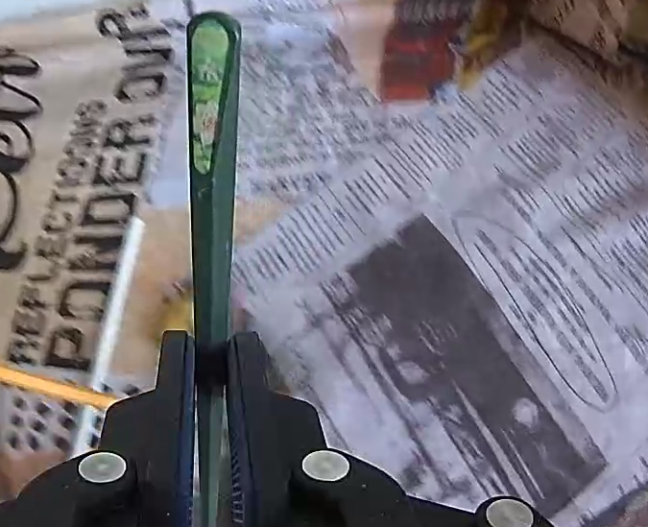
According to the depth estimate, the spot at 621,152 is 0.326 metres from the camera.
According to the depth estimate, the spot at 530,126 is 0.345 metres from the camera.
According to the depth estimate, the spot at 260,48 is 0.412 metres from the camera.
